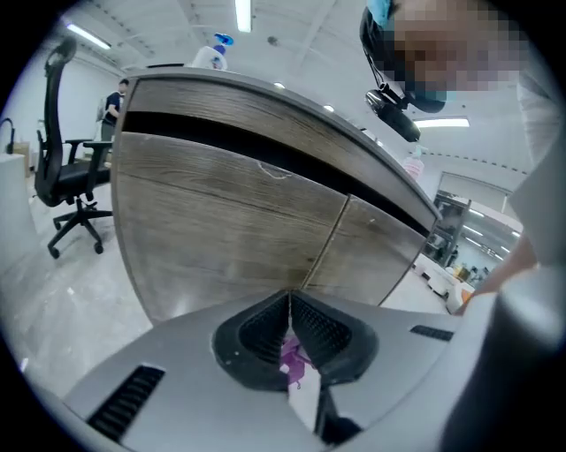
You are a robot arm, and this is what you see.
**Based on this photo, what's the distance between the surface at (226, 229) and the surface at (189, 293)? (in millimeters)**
approx. 175 millimeters

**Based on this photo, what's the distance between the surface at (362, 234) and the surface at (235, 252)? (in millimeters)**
approx. 232 millimeters

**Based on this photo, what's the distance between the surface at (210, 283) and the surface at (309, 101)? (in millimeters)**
approx. 325 millimeters

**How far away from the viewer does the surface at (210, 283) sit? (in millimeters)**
approx. 218 millimeters

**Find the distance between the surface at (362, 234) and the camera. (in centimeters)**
approx. 24 centimeters

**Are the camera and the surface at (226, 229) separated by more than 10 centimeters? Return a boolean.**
true

